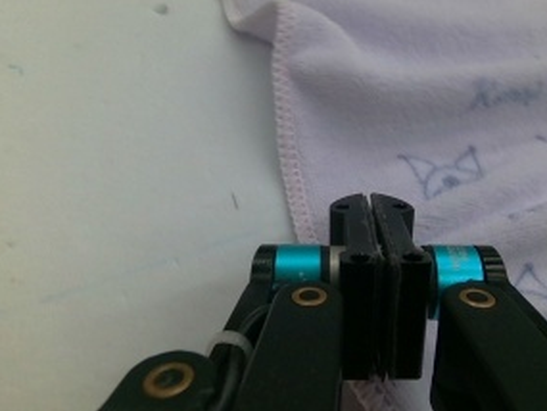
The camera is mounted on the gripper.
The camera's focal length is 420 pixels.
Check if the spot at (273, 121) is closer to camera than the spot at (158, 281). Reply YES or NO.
NO
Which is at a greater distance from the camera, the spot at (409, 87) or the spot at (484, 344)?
the spot at (409, 87)
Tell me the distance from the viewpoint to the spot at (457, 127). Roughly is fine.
0.14 m
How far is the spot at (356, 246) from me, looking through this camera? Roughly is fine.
0.08 m
